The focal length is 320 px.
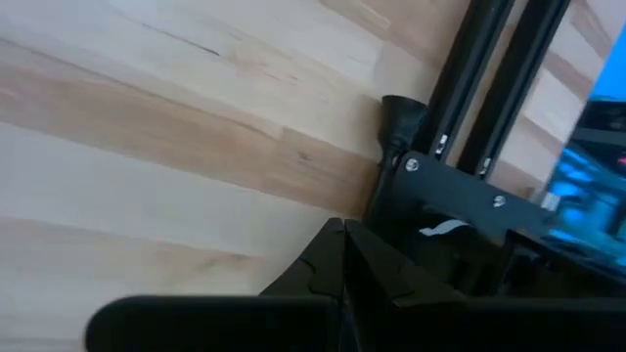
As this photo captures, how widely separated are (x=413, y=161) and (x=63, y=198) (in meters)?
0.181

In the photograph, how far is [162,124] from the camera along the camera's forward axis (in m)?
0.155

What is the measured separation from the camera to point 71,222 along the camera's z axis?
15.0cm

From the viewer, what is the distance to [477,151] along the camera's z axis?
0.724 ft

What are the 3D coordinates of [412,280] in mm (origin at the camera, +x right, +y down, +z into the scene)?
(20, 21, 65)

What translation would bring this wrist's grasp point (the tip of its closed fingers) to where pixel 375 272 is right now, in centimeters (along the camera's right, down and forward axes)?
(0.3, 0.2, -4.1)

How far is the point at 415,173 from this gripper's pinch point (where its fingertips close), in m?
0.097

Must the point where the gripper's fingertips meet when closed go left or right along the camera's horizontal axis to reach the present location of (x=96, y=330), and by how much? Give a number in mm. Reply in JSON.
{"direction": "left", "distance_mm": 35}

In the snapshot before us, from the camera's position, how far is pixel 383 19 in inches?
7.30

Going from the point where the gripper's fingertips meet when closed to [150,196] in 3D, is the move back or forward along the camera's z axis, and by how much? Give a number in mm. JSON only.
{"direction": "forward", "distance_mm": 51}

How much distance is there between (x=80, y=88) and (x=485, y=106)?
23.8 cm

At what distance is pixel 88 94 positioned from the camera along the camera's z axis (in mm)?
140

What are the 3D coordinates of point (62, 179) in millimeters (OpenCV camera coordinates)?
(-115, 1, 144)

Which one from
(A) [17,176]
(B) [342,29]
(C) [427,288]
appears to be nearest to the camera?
(C) [427,288]

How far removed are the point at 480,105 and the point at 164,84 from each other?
0.201 m

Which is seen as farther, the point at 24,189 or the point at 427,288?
the point at 24,189

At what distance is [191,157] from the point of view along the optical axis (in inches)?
6.45

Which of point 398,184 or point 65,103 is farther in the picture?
point 398,184

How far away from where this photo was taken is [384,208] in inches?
7.44

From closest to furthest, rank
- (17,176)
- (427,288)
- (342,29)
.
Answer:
1. (427,288)
2. (17,176)
3. (342,29)

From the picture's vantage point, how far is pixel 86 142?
14.4 centimetres

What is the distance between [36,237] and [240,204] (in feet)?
0.308

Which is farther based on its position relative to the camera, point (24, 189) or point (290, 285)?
point (24, 189)

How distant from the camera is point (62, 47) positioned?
13.4cm

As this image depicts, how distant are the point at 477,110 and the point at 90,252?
251 millimetres

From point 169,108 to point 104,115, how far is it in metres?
0.028

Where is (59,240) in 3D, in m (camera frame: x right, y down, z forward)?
(-0.121, 0.030, 0.150)
